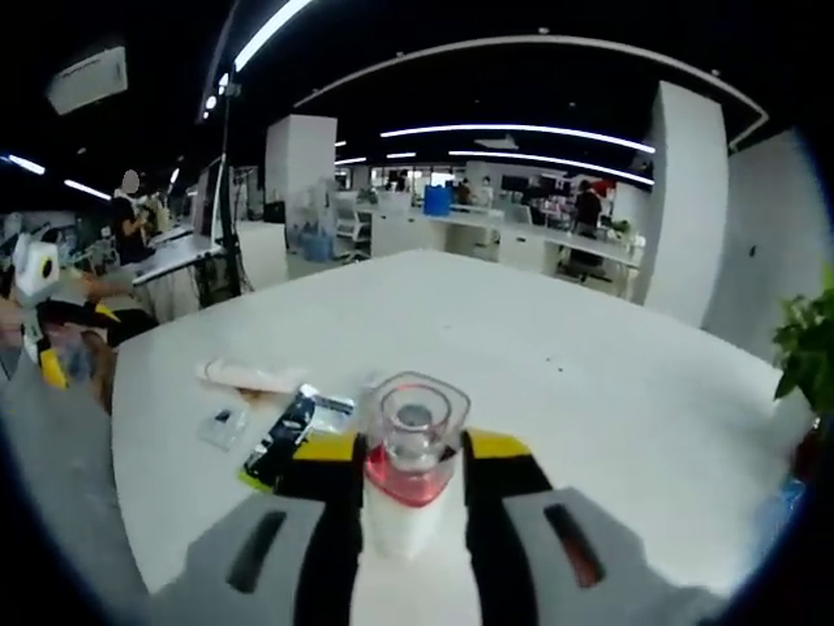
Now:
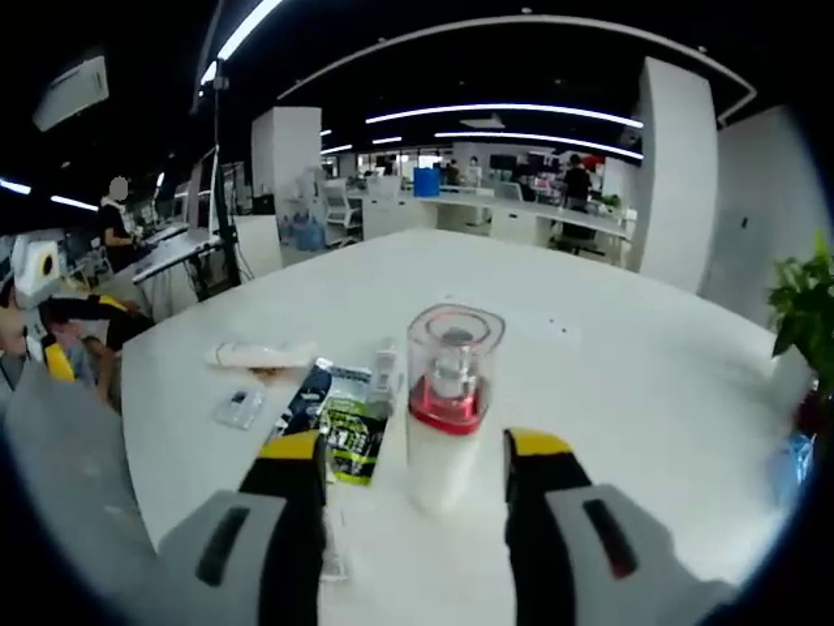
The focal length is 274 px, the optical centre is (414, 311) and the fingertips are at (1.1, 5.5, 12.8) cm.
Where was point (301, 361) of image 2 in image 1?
[286, 387]
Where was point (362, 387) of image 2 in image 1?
[344, 420]
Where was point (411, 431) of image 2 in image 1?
[370, 491]
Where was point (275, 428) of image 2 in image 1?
[254, 453]
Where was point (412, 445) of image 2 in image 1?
[372, 501]
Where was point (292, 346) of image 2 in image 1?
[279, 369]
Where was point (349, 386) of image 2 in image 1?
[331, 417]
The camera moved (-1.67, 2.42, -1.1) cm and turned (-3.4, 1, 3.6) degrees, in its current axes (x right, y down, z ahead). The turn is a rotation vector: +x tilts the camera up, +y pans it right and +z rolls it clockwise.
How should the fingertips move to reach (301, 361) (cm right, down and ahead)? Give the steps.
In image 1: (286, 387)
Lens distortion: too large to triangulate
Depth by eye ≈ 31.3 cm
Right of the camera ≈ -13.9 cm
Down from the camera ≈ 6.2 cm
From the fingertips = (right, down, depth) - fingertips = (-13.9, 6.2, 31.3) - (1.1, 5.5, 12.8) = (-15.0, 0.7, 18.5) cm
Between the fingers? no
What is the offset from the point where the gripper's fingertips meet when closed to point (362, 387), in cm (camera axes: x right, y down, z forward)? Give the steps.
In image 1: (344, 420)
Lens distortion: too large to triangulate
Depth by eye ≈ 30.1 cm
Right of the camera ≈ -5.9 cm
Down from the camera ≈ 8.8 cm
From the fingertips = (right, down, depth) - fingertips = (-5.9, 8.8, 30.1) - (1.1, 5.5, 12.8) = (-7.0, 3.3, 17.3) cm
Between the fingers? no
